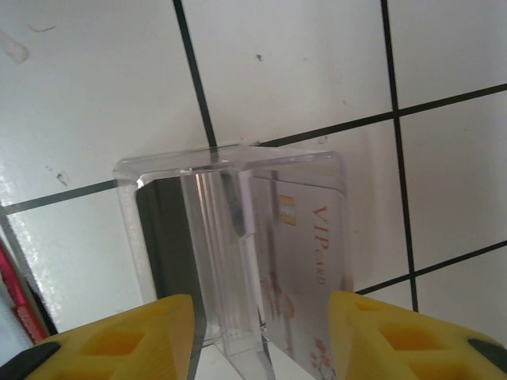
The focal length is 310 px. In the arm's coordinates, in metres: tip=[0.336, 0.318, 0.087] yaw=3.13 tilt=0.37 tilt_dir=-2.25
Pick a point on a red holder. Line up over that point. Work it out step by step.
Red holder: pixel (16, 293)
Spot straight below the gripper: (225, 236)
Offset right in the image ≈ -0.100 m
Offset up in the image ≈ -0.019 m
Image right, in the arm's axes = (cos(yaw), sin(yaw)) = (cos(3.13), sin(3.13)) = (-1.000, 0.012)
Image up, in the arm's axes = (-sin(yaw), cos(yaw)) = (-0.012, -1.000)
Move = offset right × image right + offset up × image up = -0.100 × (-1.000, 0.012) + (-0.019) × (-0.012, -1.000) = (0.100, 0.018) m
New position = tip + move = (0.336, 0.318) + (0.100, 0.018) = (0.436, 0.336) m
Distance to move = √(0.100² + 0.018²) = 0.102 m
Lined up before the move (within 0.02 m)? 0.102 ≥ 0.02, so no
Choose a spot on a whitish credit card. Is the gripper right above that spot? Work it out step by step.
Whitish credit card: pixel (313, 245)
Spot straight below the gripper: (225, 236)
Offset right in the image ≈ 0.024 m
Offset up in the image ≈ 0.012 m, after correcting for the viewing angle (in raw pixels, the point is below the landing spot)
Image right, in the arm's axes = (cos(yaw), sin(yaw)) = (cos(3.13), sin(3.13)) = (-1.000, 0.012)
Image up, in the arm's axes = (-sin(yaw), cos(yaw)) = (-0.012, -1.000)
Move = offset right × image right + offset up × image up = 0.024 × (-1.000, 0.012) + 0.012 × (-0.012, -1.000) = (-0.024, -0.012) m
New position = tip + move = (0.336, 0.318) + (-0.024, -0.012) = (0.312, 0.306) m
Distance to move = √((-0.024)² + (-0.012)²) = 0.027 m
Lined up (within 0.02 m)? 0.027 ≥ 0.02, so no
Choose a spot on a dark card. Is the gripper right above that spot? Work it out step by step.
Dark card: pixel (162, 237)
Spot straight below the gripper: (225, 236)
Offset right in the image ≈ -0.032 m
Offset up in the image ≈ 0.004 m
Image right, in the arm's axes = (cos(yaw), sin(yaw)) = (cos(3.13), sin(3.13)) = (-1.000, 0.012)
Image up, in the arm's axes = (-sin(yaw), cos(yaw)) = (-0.012, -1.000)
Move = offset right × image right + offset up × image up = -0.032 × (-1.000, 0.012) + 0.004 × (-0.012, -1.000) = (0.032, -0.004) m
New position = tip + move = (0.336, 0.318) + (0.032, -0.004) = (0.368, 0.314) m
Distance to move = √(0.032² + (-0.004)²) = 0.032 m
Lined up (within 0.02 m)? 0.032 ≥ 0.02, so no
